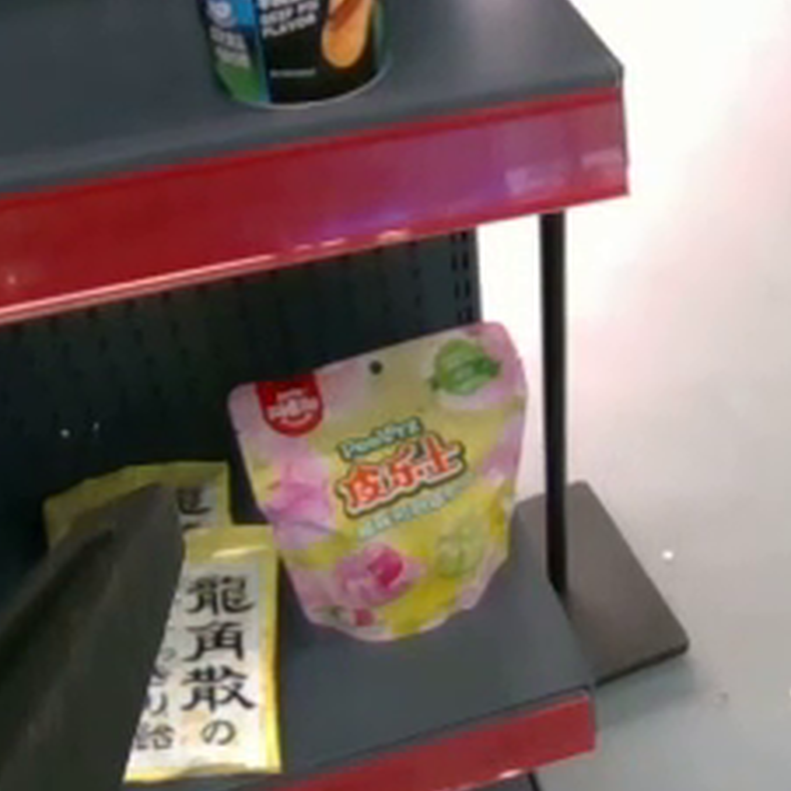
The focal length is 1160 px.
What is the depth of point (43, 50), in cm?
45.2
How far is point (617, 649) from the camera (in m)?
1.455
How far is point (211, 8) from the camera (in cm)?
39.8
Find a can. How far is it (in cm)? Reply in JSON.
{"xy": [257, 1], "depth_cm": 38.9}
